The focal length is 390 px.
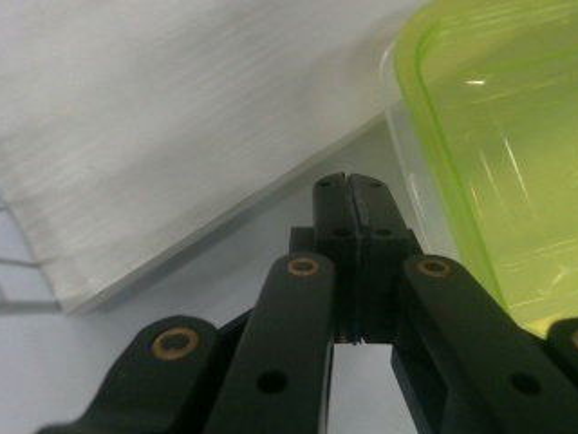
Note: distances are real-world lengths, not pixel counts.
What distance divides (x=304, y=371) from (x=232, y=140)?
10.6 cm

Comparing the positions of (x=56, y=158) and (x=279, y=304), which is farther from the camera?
(x=56, y=158)

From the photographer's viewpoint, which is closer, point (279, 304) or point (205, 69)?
point (279, 304)

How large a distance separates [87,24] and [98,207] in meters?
0.076

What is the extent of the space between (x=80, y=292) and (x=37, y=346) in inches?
1.16

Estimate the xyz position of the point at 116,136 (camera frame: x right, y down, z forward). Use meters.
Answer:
(-0.062, -0.029, 0.147)

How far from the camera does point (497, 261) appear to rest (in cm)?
14.2

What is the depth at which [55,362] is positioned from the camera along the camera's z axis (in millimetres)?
142

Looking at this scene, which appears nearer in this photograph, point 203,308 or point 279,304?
point 279,304

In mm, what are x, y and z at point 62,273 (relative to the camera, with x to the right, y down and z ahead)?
(-76, 19, 137)

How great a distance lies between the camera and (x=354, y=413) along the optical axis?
133 millimetres

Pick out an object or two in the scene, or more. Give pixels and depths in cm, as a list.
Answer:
- green lid (569, 163): 14.9 cm

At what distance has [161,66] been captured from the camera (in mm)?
153

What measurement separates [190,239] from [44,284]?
5.1cm

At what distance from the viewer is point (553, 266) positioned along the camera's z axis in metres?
0.140

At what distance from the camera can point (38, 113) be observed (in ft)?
0.497

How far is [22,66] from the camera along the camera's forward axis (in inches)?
6.18

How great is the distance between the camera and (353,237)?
85mm
